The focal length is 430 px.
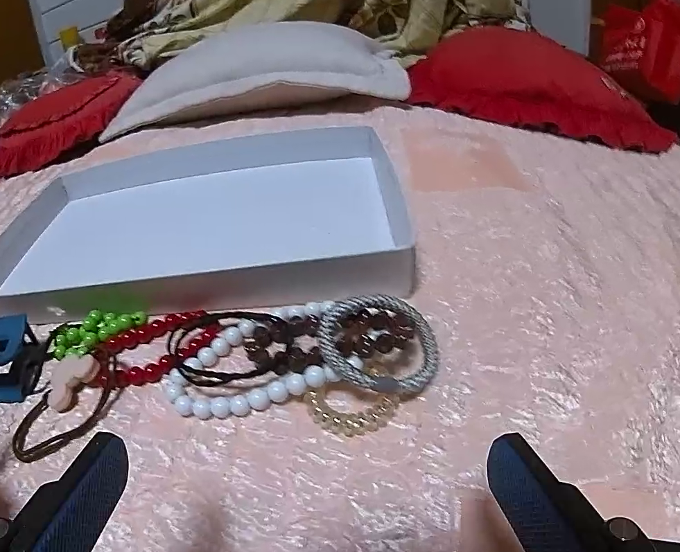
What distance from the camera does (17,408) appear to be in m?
0.187

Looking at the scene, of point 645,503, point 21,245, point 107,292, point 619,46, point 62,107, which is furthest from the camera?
point 619,46

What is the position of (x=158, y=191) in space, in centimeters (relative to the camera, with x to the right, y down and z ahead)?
(-17.4, -8.5, 38.3)

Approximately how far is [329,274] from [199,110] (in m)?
0.417

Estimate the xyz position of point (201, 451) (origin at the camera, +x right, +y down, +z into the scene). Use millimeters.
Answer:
(-60, 77, 169)

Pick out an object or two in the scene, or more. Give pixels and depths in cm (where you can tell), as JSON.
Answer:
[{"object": "grey braided band", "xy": [378, 344]}, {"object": "pale gold bracelet", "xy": [353, 417]}, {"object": "beige pillow", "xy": [263, 74], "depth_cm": 49.8}, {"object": "red bag", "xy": [644, 46]}, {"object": "white bead bracelet", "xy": [242, 396]}, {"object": "shallow white box", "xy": [222, 282], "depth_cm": 22.5}]

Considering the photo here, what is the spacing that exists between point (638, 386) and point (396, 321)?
135 mm

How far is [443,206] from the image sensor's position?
0.317 meters

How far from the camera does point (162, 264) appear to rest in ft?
0.931

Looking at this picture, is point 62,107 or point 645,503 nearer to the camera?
point 645,503

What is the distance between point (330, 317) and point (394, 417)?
5.4cm

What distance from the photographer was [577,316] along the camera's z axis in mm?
219

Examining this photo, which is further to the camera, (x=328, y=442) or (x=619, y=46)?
(x=619, y=46)

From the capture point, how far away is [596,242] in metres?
0.275

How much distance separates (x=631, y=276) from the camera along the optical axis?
24.3 cm

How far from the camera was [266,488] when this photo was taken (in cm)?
15.4

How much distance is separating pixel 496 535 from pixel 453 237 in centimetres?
19.6

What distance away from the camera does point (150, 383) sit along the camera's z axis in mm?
201
